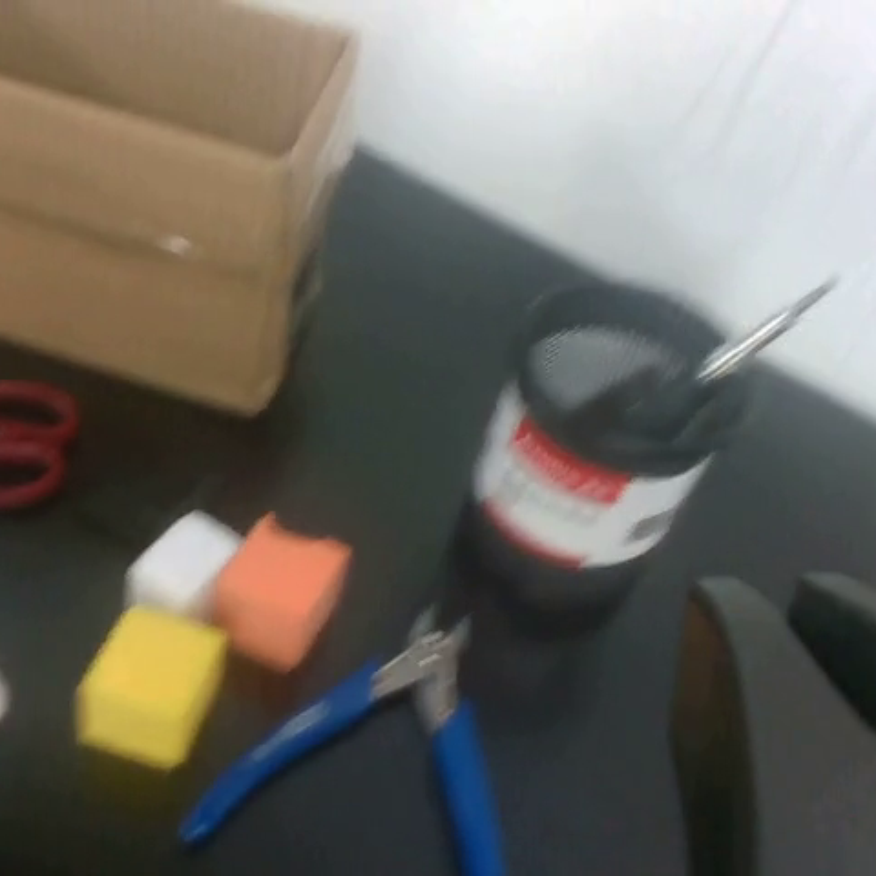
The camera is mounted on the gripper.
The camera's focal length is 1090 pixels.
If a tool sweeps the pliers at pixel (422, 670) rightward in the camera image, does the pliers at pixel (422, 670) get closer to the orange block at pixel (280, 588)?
no
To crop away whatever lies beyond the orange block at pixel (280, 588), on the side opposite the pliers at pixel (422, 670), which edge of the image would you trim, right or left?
left
